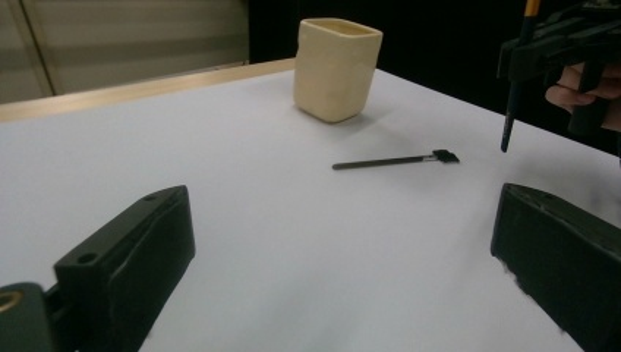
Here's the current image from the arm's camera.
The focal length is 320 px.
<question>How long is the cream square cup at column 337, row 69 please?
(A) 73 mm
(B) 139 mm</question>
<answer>B</answer>
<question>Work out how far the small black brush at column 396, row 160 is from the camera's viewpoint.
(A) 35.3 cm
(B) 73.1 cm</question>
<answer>A</answer>
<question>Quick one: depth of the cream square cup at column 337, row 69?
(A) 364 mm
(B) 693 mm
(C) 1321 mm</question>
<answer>A</answer>
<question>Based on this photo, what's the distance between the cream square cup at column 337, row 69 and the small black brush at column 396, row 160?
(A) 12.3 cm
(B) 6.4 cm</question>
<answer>A</answer>
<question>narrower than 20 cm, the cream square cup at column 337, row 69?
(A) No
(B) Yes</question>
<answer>B</answer>
